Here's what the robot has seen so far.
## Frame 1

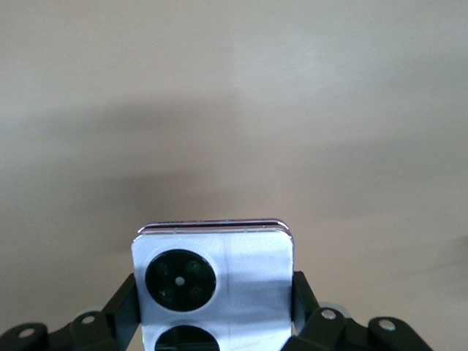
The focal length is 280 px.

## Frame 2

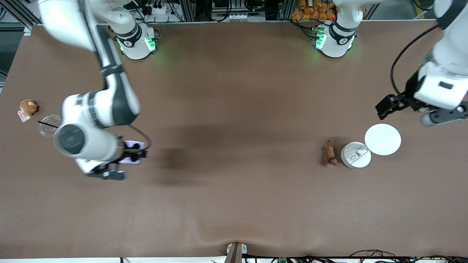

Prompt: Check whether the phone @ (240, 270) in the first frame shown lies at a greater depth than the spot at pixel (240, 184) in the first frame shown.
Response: no

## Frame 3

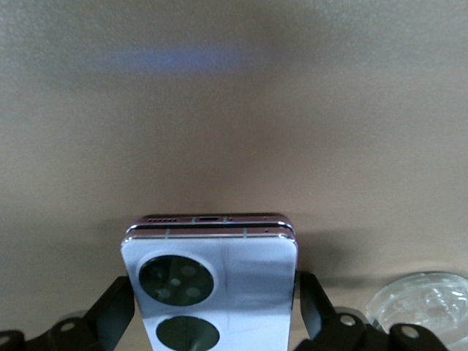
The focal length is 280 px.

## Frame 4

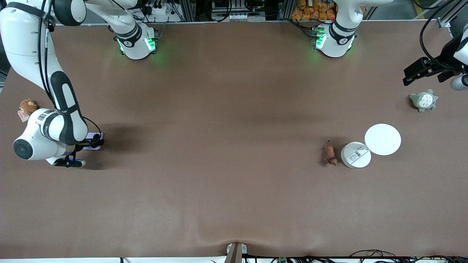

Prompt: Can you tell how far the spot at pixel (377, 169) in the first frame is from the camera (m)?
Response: 0.335 meters

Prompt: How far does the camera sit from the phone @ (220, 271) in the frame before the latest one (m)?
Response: 0.123 meters

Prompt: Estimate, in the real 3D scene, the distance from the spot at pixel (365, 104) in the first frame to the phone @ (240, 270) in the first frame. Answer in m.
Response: 0.265 meters

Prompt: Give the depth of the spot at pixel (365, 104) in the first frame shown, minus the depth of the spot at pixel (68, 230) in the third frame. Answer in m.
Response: 0.184 meters

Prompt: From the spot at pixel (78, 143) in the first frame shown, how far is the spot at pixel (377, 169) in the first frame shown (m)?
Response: 0.343 meters

